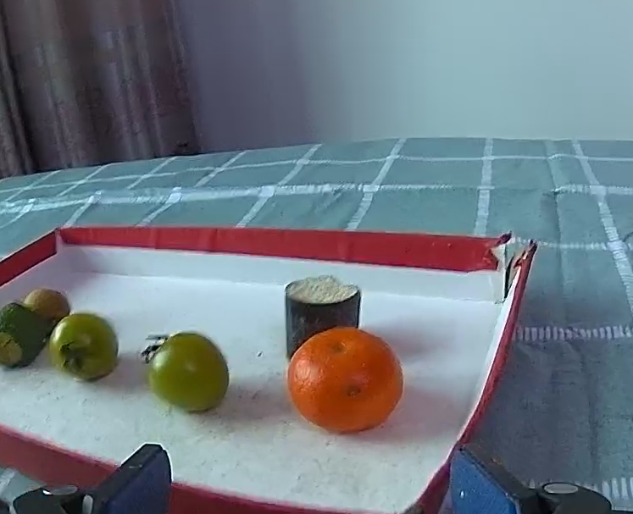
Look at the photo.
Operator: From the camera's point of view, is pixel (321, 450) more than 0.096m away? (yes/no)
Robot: Yes
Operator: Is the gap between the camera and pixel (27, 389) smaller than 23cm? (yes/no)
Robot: No
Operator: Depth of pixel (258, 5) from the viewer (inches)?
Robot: 49.9
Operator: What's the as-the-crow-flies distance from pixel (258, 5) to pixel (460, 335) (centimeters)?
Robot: 114.1
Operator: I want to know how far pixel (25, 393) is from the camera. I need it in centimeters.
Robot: 29.7
